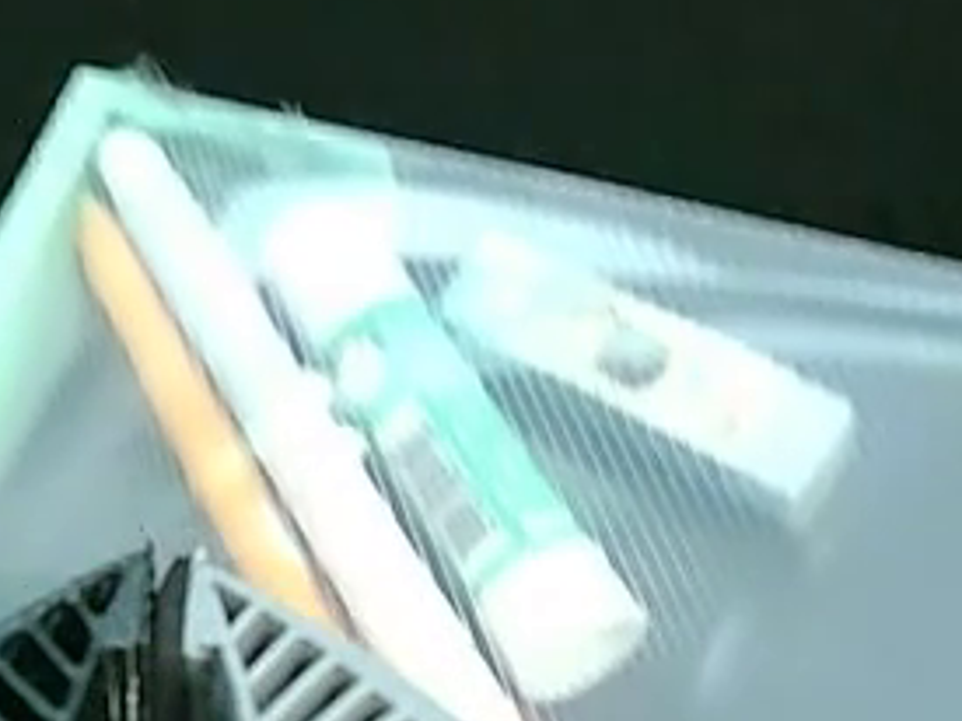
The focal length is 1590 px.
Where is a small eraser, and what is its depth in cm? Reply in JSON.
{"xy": [529, 309], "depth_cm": 24.9}
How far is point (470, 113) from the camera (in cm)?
26.6
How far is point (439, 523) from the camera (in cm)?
23.0
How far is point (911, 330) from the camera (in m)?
0.231
